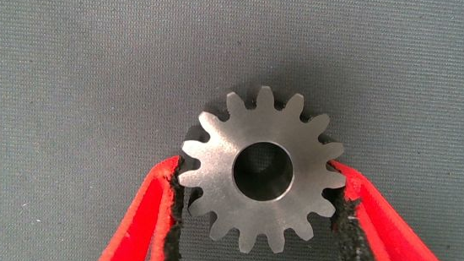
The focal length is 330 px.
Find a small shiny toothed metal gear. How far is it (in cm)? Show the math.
Pixel: (240, 209)
Opposite edges: (261, 88), (261, 233)
Apparent size = 233 − 88 = 145 px
True size ≈ 3.6 cm
Depth = focal length × true size ÷ apparent size = 330 × 3.6 ÷ 145 = 8.2 cm
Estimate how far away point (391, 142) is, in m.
0.103
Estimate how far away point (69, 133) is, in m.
0.098
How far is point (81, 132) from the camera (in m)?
0.098
